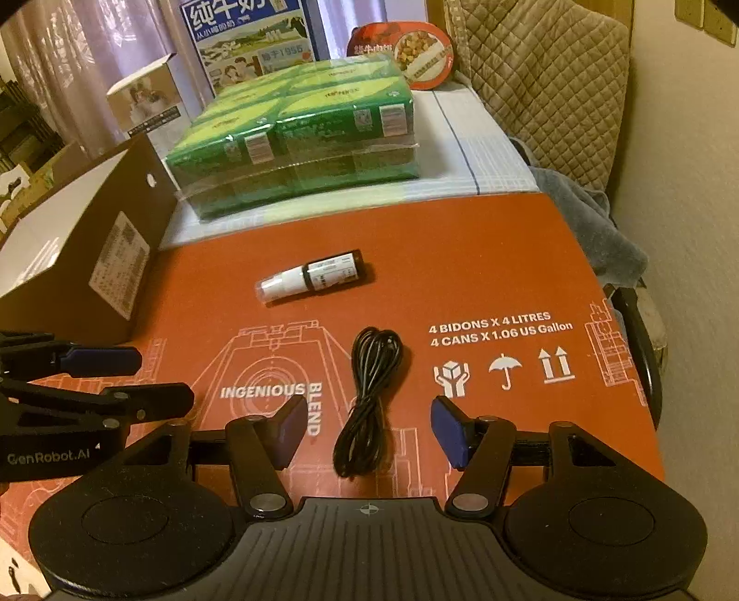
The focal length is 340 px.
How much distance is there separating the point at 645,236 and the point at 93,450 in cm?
98.8

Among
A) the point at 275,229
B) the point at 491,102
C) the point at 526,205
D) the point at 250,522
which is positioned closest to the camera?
the point at 250,522

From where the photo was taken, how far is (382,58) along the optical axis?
1.189ft

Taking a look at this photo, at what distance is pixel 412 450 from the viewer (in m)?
0.197

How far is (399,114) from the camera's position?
279 mm

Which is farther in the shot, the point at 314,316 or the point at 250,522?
the point at 314,316

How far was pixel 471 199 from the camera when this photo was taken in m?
0.318

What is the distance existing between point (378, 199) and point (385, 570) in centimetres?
33.2

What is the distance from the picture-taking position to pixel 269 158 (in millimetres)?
310

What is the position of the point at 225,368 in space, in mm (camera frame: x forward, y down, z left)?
(252, 39, 112)

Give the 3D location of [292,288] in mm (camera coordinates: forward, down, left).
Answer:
(269, -24, 61)

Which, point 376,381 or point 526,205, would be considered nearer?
point 376,381

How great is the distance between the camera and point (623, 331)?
0.806 feet

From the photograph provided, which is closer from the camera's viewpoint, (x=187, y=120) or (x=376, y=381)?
(x=376, y=381)

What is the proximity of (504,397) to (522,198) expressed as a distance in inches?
8.36

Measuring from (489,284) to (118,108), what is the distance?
2.188 feet

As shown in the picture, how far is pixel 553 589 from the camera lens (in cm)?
3.3

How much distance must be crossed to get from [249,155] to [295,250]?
11.3cm

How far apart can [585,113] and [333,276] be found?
70.3 cm

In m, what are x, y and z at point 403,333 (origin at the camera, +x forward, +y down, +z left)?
(0.245, 0.010, -0.024)

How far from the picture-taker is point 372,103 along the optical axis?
27.5 centimetres

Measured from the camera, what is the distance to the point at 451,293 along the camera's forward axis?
25.8 cm

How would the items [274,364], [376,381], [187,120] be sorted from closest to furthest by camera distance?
[376,381] → [274,364] → [187,120]
